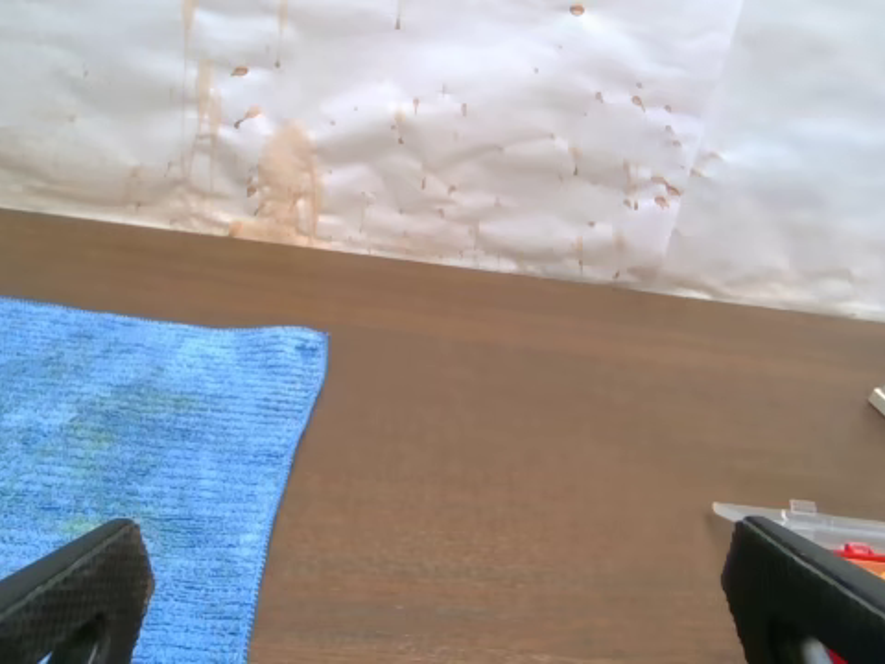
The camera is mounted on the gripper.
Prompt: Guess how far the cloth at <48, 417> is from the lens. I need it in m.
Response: 0.346

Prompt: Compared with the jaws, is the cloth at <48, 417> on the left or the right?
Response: left

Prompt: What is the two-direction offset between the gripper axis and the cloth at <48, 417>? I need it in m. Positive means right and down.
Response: [-0.232, 0.124]

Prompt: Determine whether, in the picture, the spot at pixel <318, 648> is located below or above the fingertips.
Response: below

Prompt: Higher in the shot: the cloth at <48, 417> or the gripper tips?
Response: the cloth at <48, 417>

